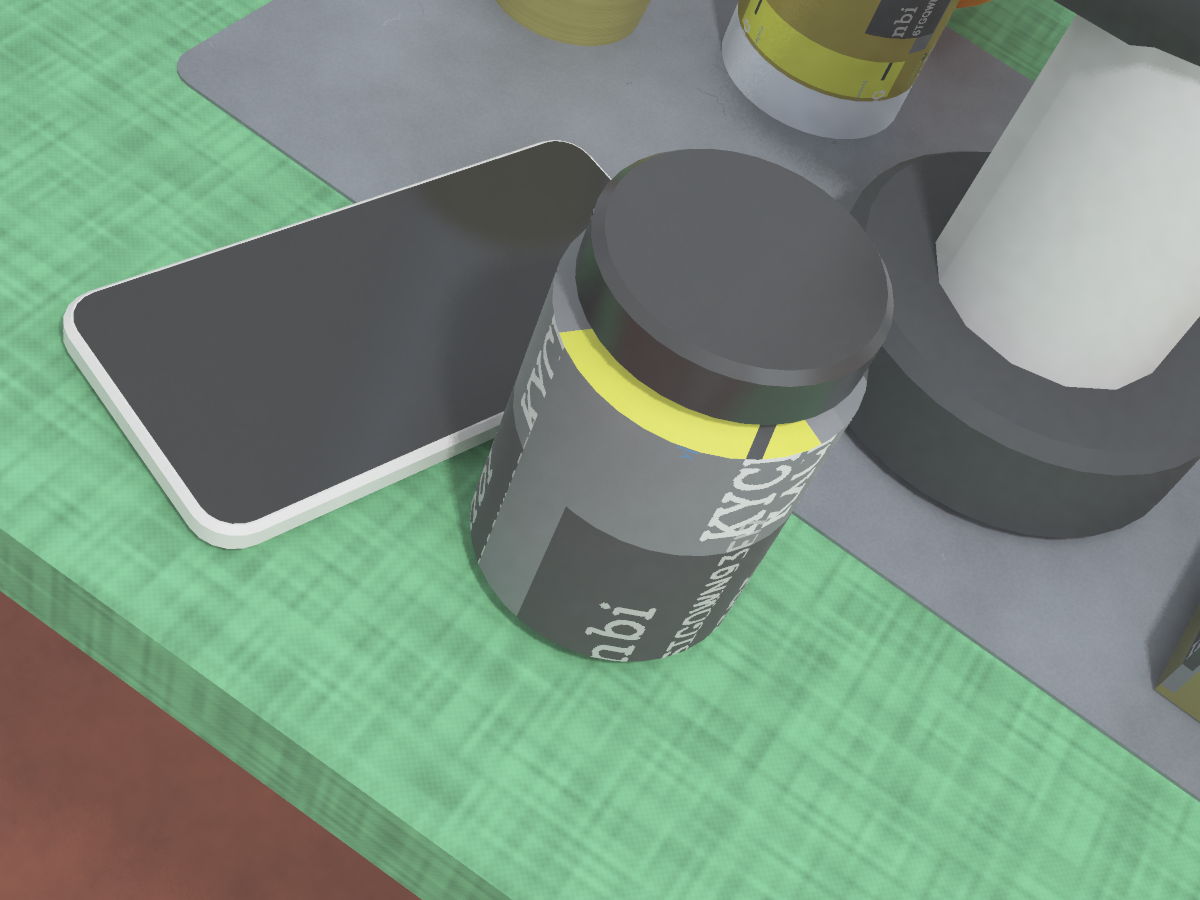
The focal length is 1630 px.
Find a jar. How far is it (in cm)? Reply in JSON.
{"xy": [676, 400], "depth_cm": 28.8}
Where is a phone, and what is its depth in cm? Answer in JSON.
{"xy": [335, 342], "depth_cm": 37.7}
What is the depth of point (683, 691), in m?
0.36
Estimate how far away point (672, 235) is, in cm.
29.5
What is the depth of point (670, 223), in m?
0.30
